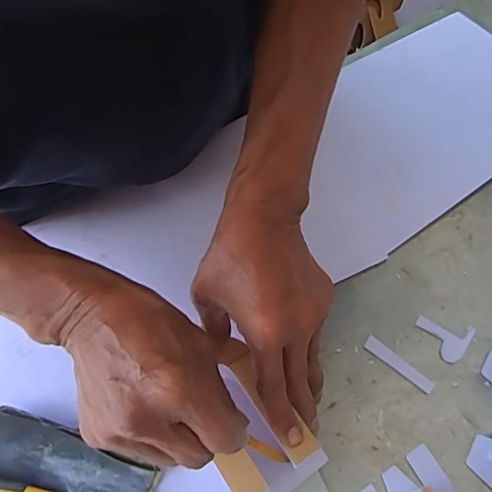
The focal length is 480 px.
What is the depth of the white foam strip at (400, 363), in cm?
40.7
